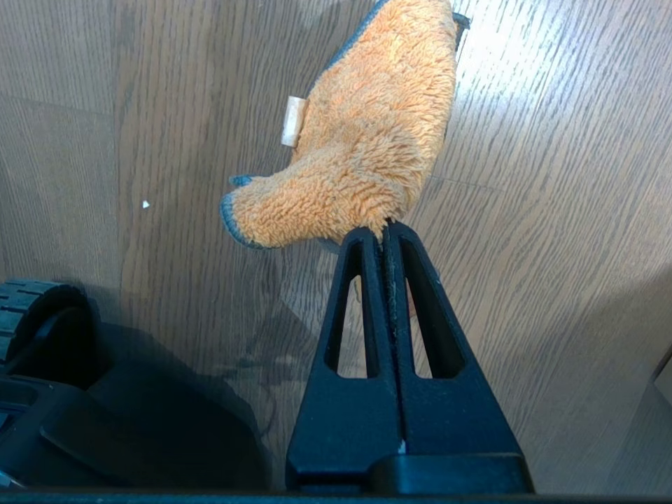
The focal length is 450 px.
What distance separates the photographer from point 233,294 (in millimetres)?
497

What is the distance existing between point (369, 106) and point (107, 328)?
49.0cm

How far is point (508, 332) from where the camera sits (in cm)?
49.4

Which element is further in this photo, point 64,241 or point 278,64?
point 64,241

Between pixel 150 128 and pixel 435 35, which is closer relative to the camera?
pixel 435 35

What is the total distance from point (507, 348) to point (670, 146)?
25.6 centimetres

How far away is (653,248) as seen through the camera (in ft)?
1.462

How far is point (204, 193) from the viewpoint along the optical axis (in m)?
0.452

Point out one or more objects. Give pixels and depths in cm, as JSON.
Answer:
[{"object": "cloth", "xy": [358, 146], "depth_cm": 14.6}]

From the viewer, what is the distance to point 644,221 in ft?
1.429

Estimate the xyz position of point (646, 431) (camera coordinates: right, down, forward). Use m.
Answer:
(0.380, 0.220, 0.538)

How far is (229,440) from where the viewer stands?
19.86 inches

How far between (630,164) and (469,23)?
0.667 feet

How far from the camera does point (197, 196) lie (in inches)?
17.84

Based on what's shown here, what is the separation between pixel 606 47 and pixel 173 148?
0.402 meters

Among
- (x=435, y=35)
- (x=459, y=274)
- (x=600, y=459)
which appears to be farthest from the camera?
(x=600, y=459)

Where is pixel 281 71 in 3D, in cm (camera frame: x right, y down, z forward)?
(-5.0, -16.2, 40.0)

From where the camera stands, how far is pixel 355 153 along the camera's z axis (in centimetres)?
14.5
